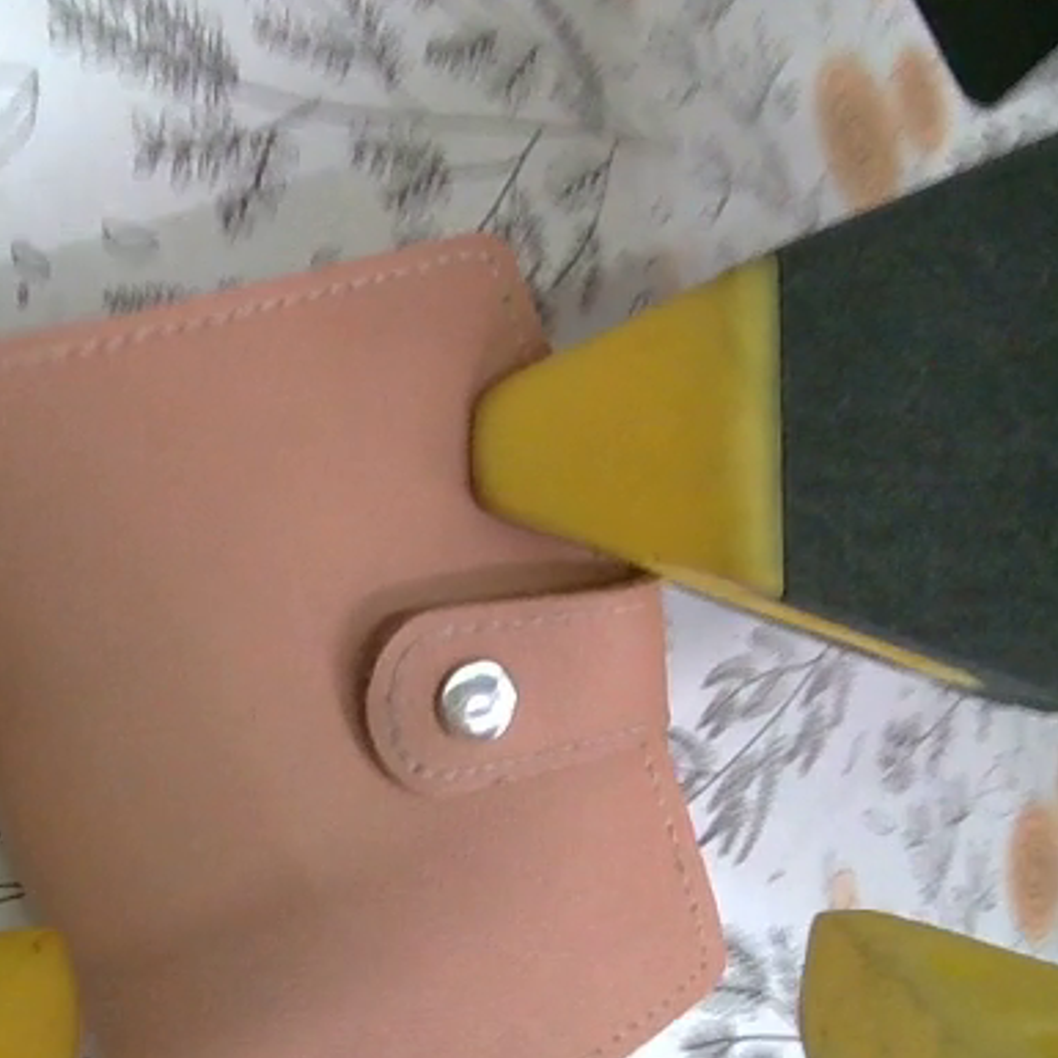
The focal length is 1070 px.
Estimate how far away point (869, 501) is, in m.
0.108
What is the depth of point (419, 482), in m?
0.127
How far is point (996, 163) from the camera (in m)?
0.106
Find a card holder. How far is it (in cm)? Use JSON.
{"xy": [314, 729], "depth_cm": 11.9}
